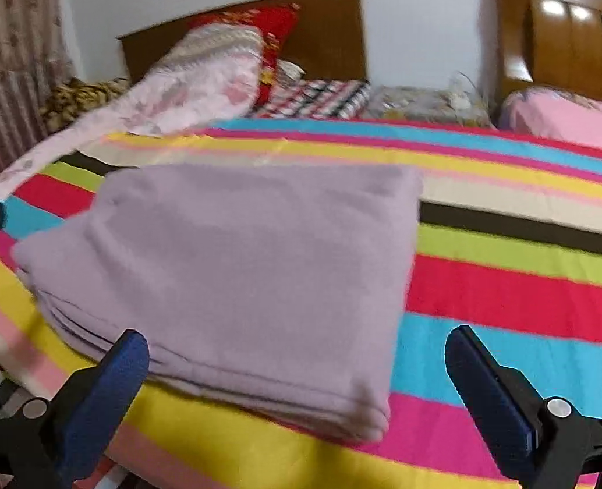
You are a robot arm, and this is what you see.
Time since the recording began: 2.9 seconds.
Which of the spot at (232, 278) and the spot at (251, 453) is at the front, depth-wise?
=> spot at (251, 453)
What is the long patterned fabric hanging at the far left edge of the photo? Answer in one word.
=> Curtain
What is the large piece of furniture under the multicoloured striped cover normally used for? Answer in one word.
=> Sleeping
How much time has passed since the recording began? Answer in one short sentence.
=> 2.9 seconds have passed since the recording began.
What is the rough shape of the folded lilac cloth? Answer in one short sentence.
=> The folded lilac cloth is roughly rectangular, with its left side spreading outward.
